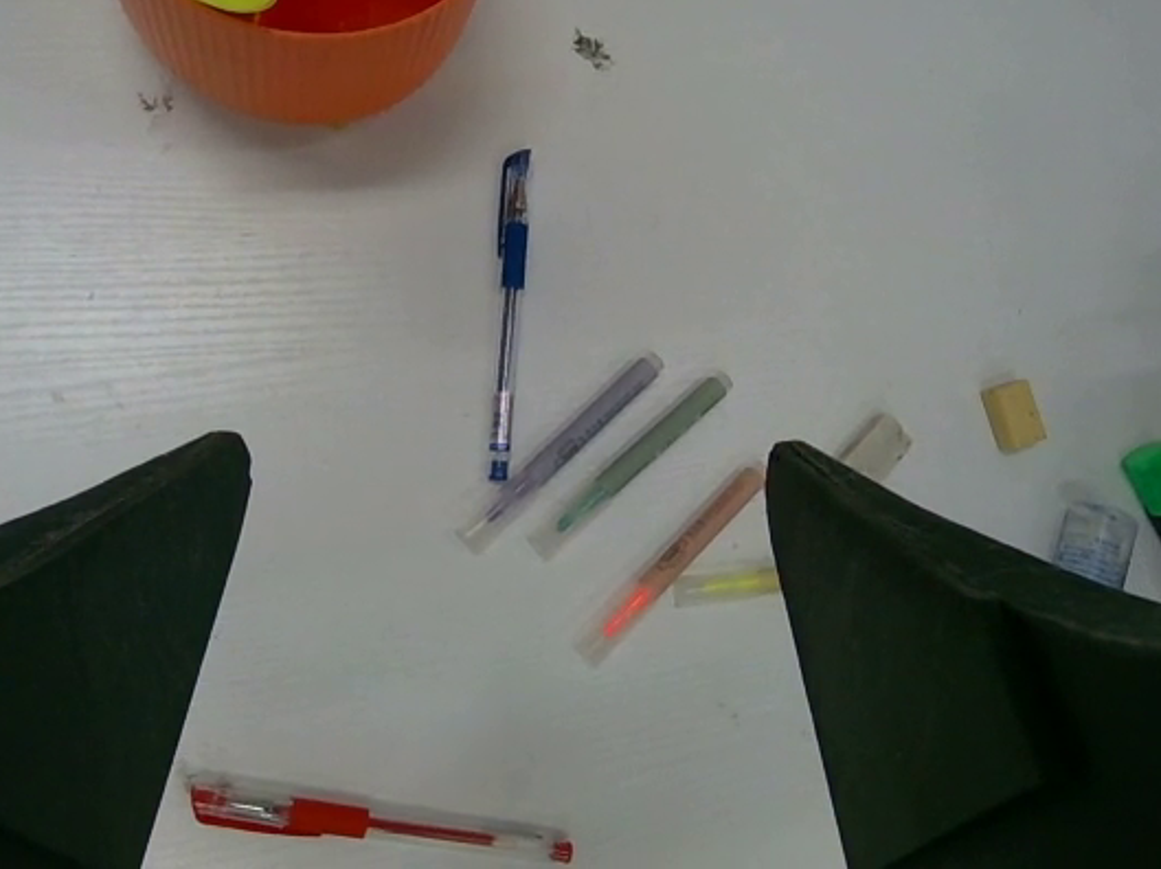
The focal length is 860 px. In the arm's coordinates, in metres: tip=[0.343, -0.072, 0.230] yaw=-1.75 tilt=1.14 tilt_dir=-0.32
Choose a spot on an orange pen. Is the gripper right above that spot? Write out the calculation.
Orange pen: at (657, 578)
Where the gripper would land: (365, 514)
Error right in the picture ≈ 0.125 m
Error up in the picture ≈ -0.025 m
Picture right, in the arm's axes = (cos(yaw), sin(yaw)) = (cos(-1.75), sin(-1.75)) = (-0.178, -0.984)
Picture up, in the arm's axes = (-sin(yaw), cos(yaw)) = (0.984, -0.178)
Move = error right × picture right + error up × picture up = 0.125 × (-0.178, -0.984) + (-0.025) × (0.984, -0.178) = (-0.047, -0.119) m
Goal = tip + move = (0.343, -0.072) + (-0.047, -0.119) = (0.296, -0.191) m
Length of the move = √((-0.047)² + (-0.119)²) = 0.128 m
Lined up (within 0.02 m)? 0.128 ≥ 0.02, so no
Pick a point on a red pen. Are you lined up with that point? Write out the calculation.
Red pen: at (227, 802)
Where the gripper would land: (365, 514)
Error right in the picture ≈ -0.045 m
Error up in the picture ≈ -0.106 m
Picture right, in the arm's axes = (cos(yaw), sin(yaw)) = (cos(-1.75), sin(-1.75)) = (-0.178, -0.984)
Picture up, in the arm's axes = (-sin(yaw), cos(yaw)) = (0.984, -0.178)
Move = error right × picture right + error up × picture up = -0.045 × (-0.178, -0.984) + (-0.106) × (0.984, -0.178) = (-0.096, 0.063) m
Goal = tip + move = (0.343, -0.072) + (-0.096, 0.063) = (0.247, -0.009) m
Length of the move = √((-0.096)² + 0.063²) = 0.115 m
Lined up (within 0.02 m)? 0.115 ≥ 0.02, so no
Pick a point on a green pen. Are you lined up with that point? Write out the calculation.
Green pen: at (709, 391)
Where the gripper would land: (365, 514)
Error right in the picture ≈ 0.151 m
Error up in the picture ≈ 0.058 m
Picture right, in the arm's axes = (cos(yaw), sin(yaw)) = (cos(-1.75), sin(-1.75)) = (-0.178, -0.984)
Picture up, in the arm's axes = (-sin(yaw), cos(yaw)) = (0.984, -0.178)
Move = error right × picture right + error up × picture up = 0.151 × (-0.178, -0.984) + 0.058 × (0.984, -0.178) = (0.030, -0.159) m
Goal = tip + move = (0.343, -0.072) + (0.030, -0.159) = (0.373, -0.231) m
Length of the move = √(0.030² + (-0.159)²) = 0.162 m
Lined up (within 0.02 m)? 0.162 ≥ 0.02, so no
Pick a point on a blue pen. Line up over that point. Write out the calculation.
Blue pen: at (514, 167)
Where the gripper would land: (365, 514)
Error right in the picture ≈ 0.058 m
Error up in the picture ≈ 0.155 m
Picture right, in the arm's axes = (cos(yaw), sin(yaw)) = (cos(-1.75), sin(-1.75)) = (-0.178, -0.984)
Picture up, in the arm's axes = (-sin(yaw), cos(yaw)) = (0.984, -0.178)
Move = error right × picture right + error up × picture up = 0.058 × (-0.178, -0.984) + 0.155 × (0.984, -0.178) = (0.142, -0.085) m
Goal = tip + move = (0.343, -0.072) + (0.142, -0.085) = (0.485, -0.157) m
Length of the move = √(0.142² + (-0.085)²) = 0.165 m
Lined up to begin with (within 0.02 m)? 0.165 ≥ 0.02, so no
